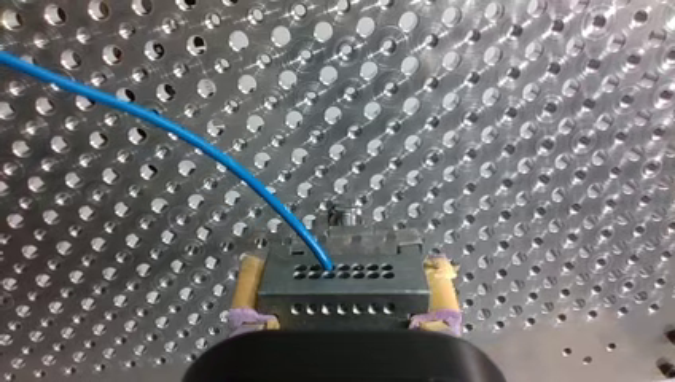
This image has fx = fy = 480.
Query: What's the distance to pixel (26,132) from the camera position (cm)? Roughly is fine. Answer in JSON.
Result: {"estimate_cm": 24}
Query: depth from camera for pixel (102,42)
Report lengths in cm. Roughly is fine. Answer in JSON.
Result: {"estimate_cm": 22}
Query: How far away does pixel (268,145) sit from the point where this was shot (cm)? Roughly is fine. Answer in JSON.
Result: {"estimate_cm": 25}
Query: am i right that pixel (78,269) is further from camera than pixel (164,23)
Answer in JSON.
Result: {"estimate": true}
